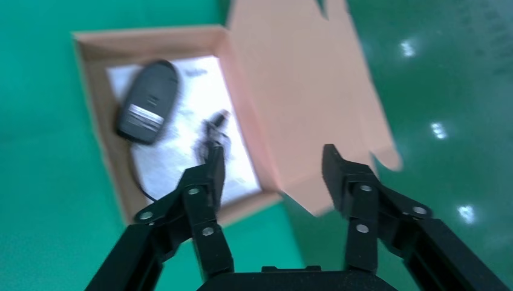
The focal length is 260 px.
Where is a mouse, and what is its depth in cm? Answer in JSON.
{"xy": [149, 102], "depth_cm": 32.3}
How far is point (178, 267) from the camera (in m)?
0.328
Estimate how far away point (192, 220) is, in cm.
9.5
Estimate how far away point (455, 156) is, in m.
0.575
